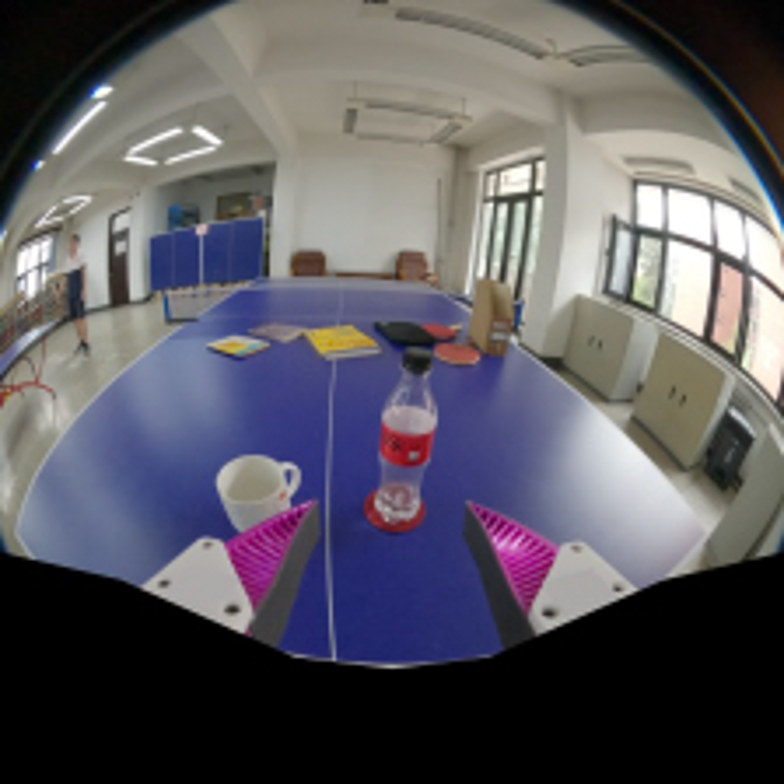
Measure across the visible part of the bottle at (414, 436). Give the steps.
Physical size ≈ 5.4 cm
Opposite edges: (384, 434), (433, 438)
Apparent size = √((433 − 384)² + (438 − 434)²) = 49 px
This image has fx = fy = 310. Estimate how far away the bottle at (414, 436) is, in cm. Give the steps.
Distance = focal length × physical size / apparent size = 310 × 5.4 / 49 = 34.2 cm
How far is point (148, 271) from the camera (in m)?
5.20
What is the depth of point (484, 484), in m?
0.49
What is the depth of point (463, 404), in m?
0.73
